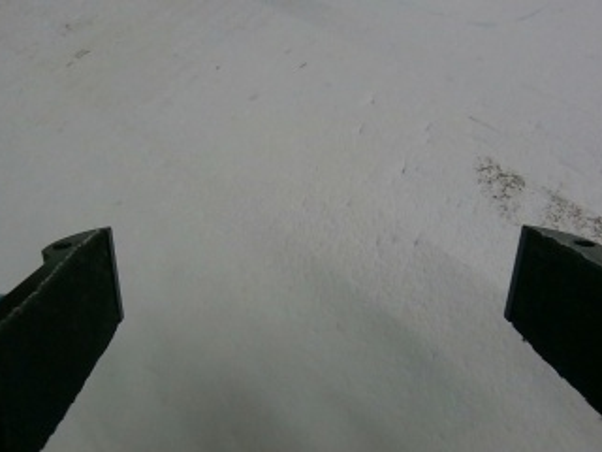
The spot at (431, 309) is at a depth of 13.8 cm.
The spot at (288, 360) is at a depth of 13.0 cm.
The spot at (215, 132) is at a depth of 18.4 cm.
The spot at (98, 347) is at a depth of 8.1 cm.
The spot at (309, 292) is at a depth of 14.2 cm.
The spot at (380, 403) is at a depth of 12.3 cm.
